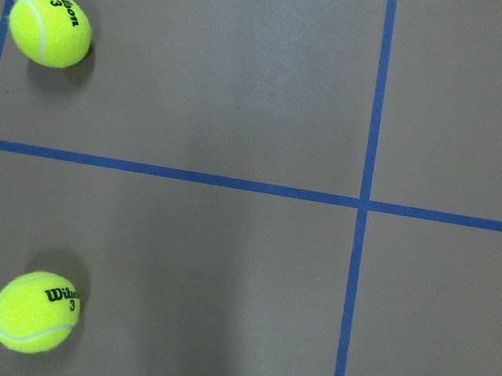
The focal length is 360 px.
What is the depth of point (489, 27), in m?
0.387
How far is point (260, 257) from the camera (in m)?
0.366
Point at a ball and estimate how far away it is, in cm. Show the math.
Location: (41, 301)
Opposite edges: (40, 272), (40, 352)
Size in the image = 352 - 272 = 80 px
True size: about 6.7 cm
Distance from the camera = focal length * true size / size in the image = 360 * 6.7 / 80 = 30.1 cm
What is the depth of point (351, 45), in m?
0.385
